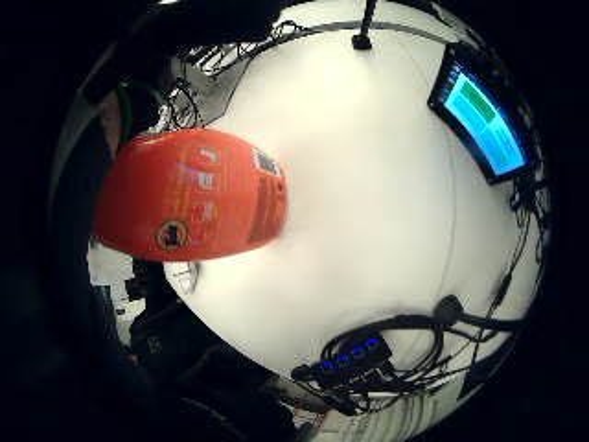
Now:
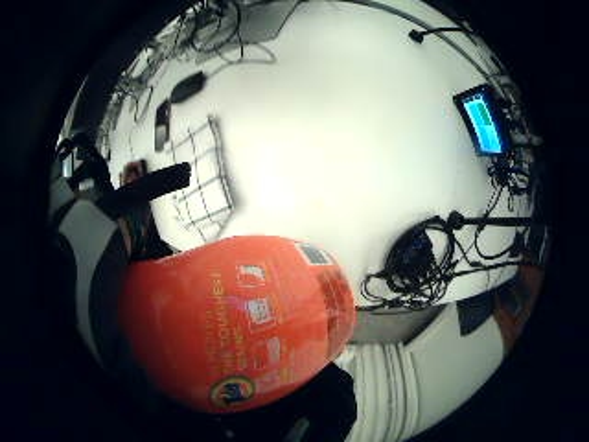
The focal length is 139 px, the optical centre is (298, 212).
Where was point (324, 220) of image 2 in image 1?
[257, 299]
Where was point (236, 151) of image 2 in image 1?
hidden
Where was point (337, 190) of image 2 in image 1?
[263, 273]
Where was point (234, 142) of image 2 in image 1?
hidden
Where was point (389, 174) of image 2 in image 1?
[317, 257]
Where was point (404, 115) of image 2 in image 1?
[337, 166]
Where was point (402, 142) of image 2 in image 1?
[334, 210]
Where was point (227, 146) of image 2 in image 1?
hidden
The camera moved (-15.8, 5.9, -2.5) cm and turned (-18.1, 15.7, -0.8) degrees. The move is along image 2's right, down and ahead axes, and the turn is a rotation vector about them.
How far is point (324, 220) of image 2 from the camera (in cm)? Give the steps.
In image 1: (257, 299)
Lens distortion: too large to triangulate
Estimated depth ≈ 21.8 cm
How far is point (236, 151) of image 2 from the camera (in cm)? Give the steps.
In image 1: hidden, so can't triangulate
Estimated depth ≈ 21.4 cm
